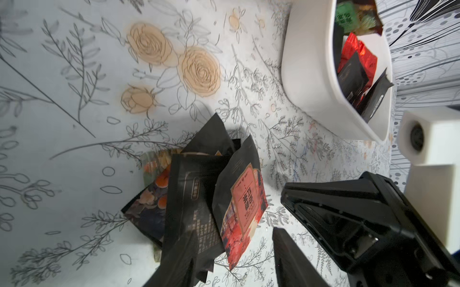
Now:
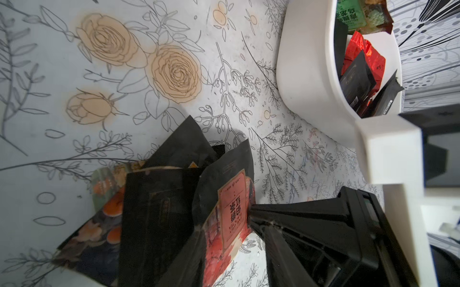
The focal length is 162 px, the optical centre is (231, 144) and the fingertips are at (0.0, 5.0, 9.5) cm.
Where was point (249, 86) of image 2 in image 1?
[258, 82]
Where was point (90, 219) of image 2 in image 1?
[146, 188]
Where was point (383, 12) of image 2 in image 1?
[374, 16]
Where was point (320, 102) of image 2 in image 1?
[320, 96]
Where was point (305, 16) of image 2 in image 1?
[307, 21]
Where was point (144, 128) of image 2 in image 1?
[177, 117]
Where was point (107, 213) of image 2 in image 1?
[158, 184]
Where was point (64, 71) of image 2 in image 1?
[119, 70]
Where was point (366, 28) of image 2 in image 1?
[360, 30]
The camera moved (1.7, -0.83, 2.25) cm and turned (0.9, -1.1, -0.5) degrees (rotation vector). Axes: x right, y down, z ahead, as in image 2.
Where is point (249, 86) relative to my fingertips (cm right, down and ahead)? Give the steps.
In image 1: (258, 82)
Lens distortion: small, but non-square pixels can throw off triangulation
Depth ≈ 15.9 cm
Right of the camera ≈ 1.7 cm
Down from the camera ≈ -5.4 cm
From the fingertips = (right, down, depth) − fingertips = (1.7, -5.4, 15.9) − (0.0, 5.0, 9.5) = (1.7, -10.4, 6.4) cm
Would closing now pinch that exact spot? no
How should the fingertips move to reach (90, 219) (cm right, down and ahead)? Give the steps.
In image 1: (146, 188)
Lens distortion: small
Corrected for the turn = (146, 188) rotated by (-0.9, 1.1, 0.5) degrees = (149, 190)
Parallax in x = 149 − 90 = 59 px
Pixels from centre = 149 − 231 = -82 px
Depth = (focal length × move right − pixels from centre × move ahead) ÷ parallax = (162 × 1.7 − (-82) × 2.25) ÷ 59 = (275.4 − (-184.5)) ÷ 59 = 459.9 ÷ 59 = 7.8 cm
Right of the camera ≈ -6.8 cm
Down from the camera ≈ 3.4 cm
From the fingertips = (right, down, depth) − fingertips = (-6.8, 3.4, 7.8) − (0.0, 5.0, 9.5) = (-6.8, -1.6, -1.7) cm
Would closing now pinch that exact spot? no
